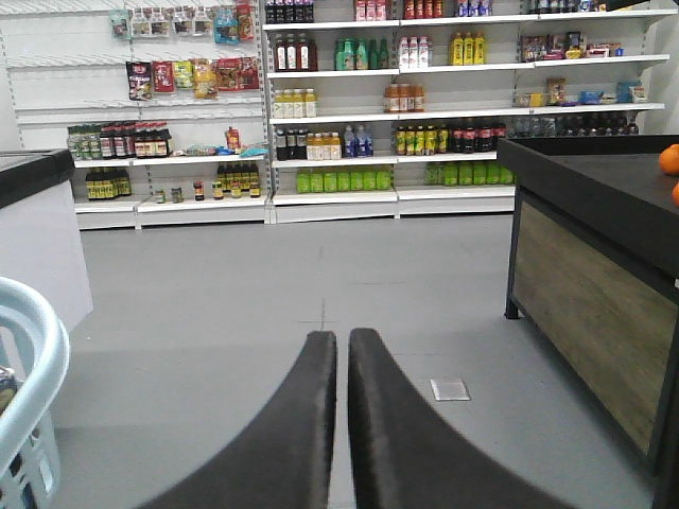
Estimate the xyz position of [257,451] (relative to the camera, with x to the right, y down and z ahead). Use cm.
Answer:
(-1.1, 2.9, 7.1)

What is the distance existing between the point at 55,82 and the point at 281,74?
165.3 centimetres

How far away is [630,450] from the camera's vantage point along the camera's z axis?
1321 mm

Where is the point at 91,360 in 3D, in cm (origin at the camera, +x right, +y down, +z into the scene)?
(-93.5, 47.2, 202.4)

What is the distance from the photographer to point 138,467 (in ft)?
4.79

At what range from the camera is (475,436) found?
1.53 meters

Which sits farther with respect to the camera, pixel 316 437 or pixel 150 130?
pixel 150 130

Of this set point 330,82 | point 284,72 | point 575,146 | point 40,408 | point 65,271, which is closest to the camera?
point 40,408

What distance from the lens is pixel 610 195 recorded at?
1.22 metres

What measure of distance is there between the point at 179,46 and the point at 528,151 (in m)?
2.85

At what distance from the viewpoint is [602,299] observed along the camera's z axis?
1.44 m

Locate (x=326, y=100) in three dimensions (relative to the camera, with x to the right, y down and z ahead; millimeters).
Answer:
(-75, -994, 3810)

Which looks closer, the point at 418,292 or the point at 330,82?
the point at 418,292

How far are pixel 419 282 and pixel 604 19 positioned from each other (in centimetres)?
245.9

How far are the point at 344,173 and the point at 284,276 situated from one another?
4.148 feet

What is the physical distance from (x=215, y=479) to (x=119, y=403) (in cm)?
189.6

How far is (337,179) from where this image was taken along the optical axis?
12.502 ft

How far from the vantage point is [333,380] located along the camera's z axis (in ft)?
0.36

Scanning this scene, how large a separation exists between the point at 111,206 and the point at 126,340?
1847 mm

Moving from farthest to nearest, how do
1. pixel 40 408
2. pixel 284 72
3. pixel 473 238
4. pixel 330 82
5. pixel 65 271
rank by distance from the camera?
pixel 330 82
pixel 284 72
pixel 473 238
pixel 65 271
pixel 40 408

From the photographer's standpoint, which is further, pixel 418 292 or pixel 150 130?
pixel 150 130

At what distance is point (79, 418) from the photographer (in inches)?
66.17

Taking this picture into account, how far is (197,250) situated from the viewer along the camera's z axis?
3.21m
